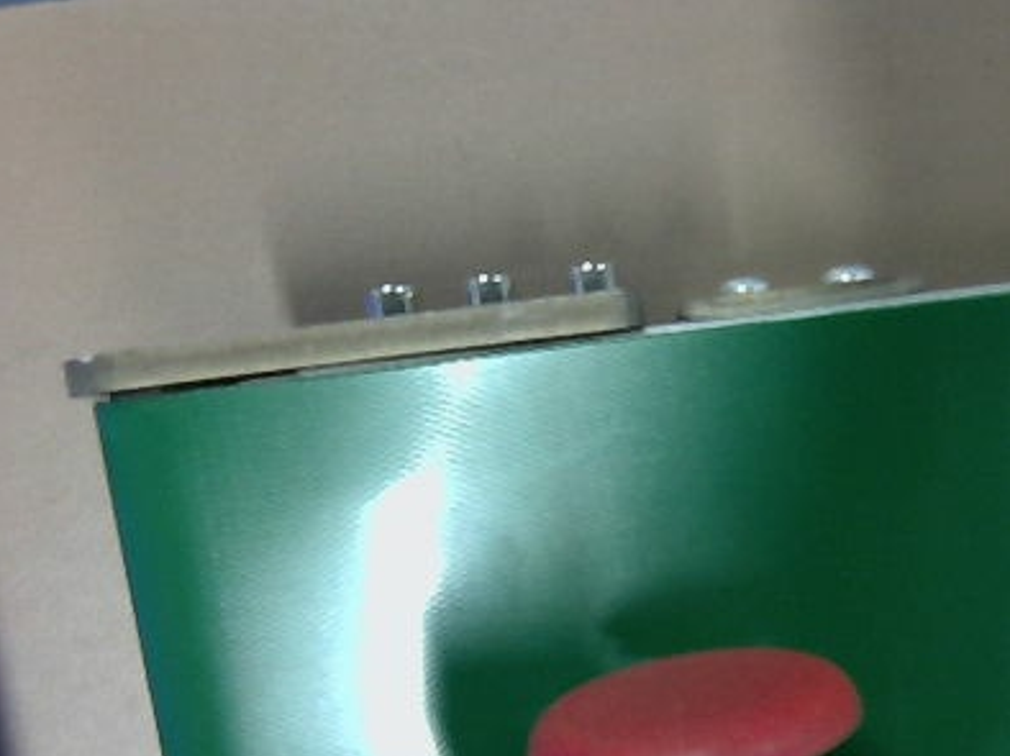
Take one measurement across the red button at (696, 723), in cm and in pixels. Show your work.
Physical size: about 4.2 cm
Endpoints: (529, 749), (858, 700)
Apparent size = sqrt((858 - 529)^2 + (749 - 700)^2) = 333 px
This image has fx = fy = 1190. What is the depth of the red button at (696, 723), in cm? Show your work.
Depth = focal length * physical size / apparent size = 1190 * 4.2 / 333 = 15.0 cm
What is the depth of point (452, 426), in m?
0.166
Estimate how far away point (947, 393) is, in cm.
16.6
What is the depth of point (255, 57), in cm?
22.4
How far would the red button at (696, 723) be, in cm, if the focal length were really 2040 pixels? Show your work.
Depth = focal length * physical size / apparent size = 2040 * 4.2 / 333 = 25.7 cm
